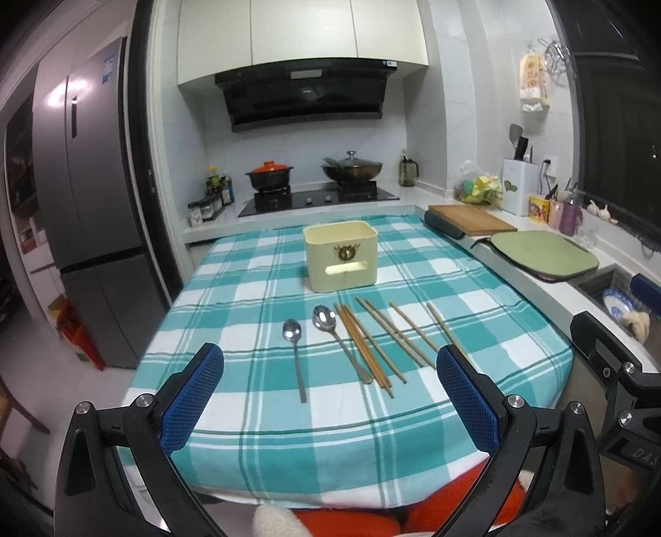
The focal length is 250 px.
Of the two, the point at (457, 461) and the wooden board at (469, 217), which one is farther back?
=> the wooden board at (469, 217)
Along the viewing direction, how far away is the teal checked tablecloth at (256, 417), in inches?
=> 12.1 inches
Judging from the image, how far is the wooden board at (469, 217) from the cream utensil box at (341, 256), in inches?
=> 21.2 inches
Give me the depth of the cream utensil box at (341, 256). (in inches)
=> 21.8 inches
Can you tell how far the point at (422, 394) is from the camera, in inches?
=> 12.6 inches
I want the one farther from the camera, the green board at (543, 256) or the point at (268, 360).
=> the green board at (543, 256)
